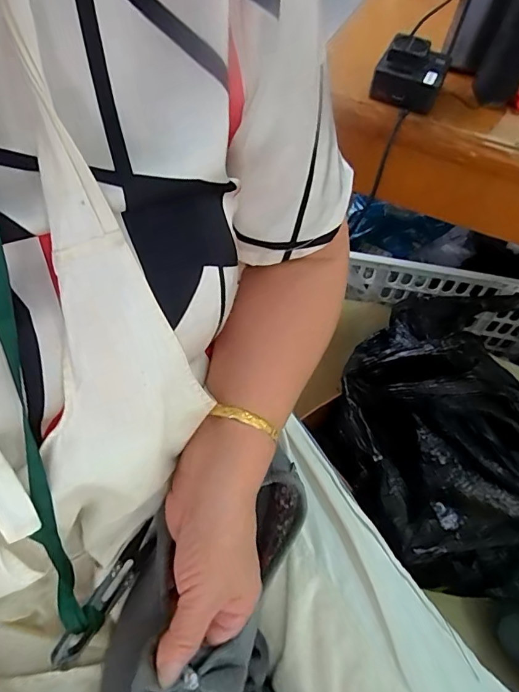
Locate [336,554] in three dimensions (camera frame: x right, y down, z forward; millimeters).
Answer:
(61, 166, 371)

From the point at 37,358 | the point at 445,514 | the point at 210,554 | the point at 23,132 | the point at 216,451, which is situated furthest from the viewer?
the point at 445,514

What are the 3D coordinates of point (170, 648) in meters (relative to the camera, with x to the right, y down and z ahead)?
(-0.055, 0.185, 0.285)

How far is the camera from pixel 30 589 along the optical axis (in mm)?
324

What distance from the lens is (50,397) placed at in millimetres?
219

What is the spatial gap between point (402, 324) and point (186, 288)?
0.591m

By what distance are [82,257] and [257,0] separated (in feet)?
0.427

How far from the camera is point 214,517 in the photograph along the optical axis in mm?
285

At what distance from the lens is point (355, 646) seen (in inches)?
13.21

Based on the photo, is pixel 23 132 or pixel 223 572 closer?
pixel 23 132

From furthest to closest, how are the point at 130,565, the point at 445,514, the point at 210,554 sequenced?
the point at 445,514, the point at 130,565, the point at 210,554

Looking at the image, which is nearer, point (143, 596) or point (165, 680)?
point (165, 680)

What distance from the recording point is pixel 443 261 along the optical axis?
0.870 meters

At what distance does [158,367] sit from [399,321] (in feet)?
1.947

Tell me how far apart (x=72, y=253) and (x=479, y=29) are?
1.894 feet

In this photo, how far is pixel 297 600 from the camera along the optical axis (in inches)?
14.04

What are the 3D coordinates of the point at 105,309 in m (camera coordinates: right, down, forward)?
(-0.065, -0.015, 0.197)

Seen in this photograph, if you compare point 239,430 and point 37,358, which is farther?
point 239,430

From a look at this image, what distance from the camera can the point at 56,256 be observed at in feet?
0.588

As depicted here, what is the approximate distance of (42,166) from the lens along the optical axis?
16.7 cm

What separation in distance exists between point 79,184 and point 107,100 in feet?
0.118

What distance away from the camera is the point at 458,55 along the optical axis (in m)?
0.552

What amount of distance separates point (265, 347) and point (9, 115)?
0.701 feet
